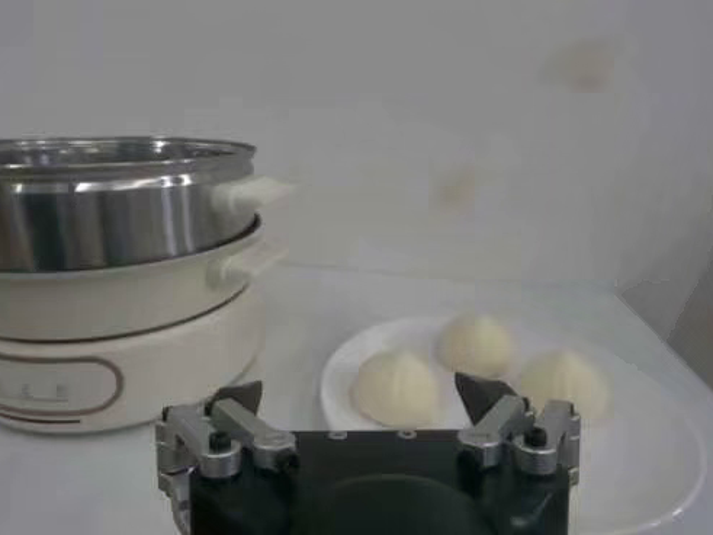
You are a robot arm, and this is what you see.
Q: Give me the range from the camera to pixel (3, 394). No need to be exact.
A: 0.37 m.
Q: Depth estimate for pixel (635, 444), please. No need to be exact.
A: 0.39 m.
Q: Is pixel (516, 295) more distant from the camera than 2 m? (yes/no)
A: No.
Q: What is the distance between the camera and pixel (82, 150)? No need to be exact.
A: 0.56 m.
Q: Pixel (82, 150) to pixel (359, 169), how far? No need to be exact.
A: 0.39 m.
